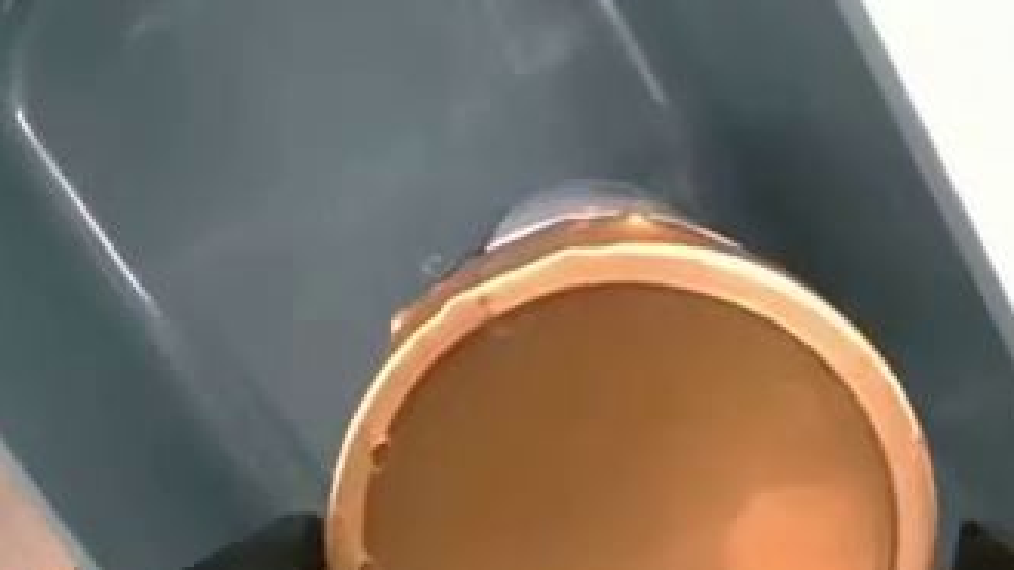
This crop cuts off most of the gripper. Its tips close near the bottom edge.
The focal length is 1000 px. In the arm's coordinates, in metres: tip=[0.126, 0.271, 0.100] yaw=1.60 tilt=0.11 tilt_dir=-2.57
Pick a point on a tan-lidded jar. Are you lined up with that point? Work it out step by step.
Tan-lidded jar: at (624, 534)
Spot straight below the gripper: (650, 554)
Offset right in the picture ~ -0.003 m
Offset up in the picture ~ 0.006 m
Picture right, in the arm's axes = (cos(yaw), sin(yaw)) = (cos(1.60), sin(1.60)) = (-0.029, 1.000)
Picture up, in the arm's axes = (-sin(yaw), cos(yaw)) = (-1.000, -0.029)
Move = offset right * picture right + offset up * picture up = -0.003 * (-0.029, 1.000) + 0.006 * (-1.000, -0.029) = (-0.006, -0.003) m
New position = tip + move = (0.126, 0.271) + (-0.006, -0.003) = (0.120, 0.268) m
Distance to move = sqrt((-0.006)**2 + (-0.003)**2) = 0.007 m
Lined up (within 0.02 m)? 0.007 < 0.02, so yes
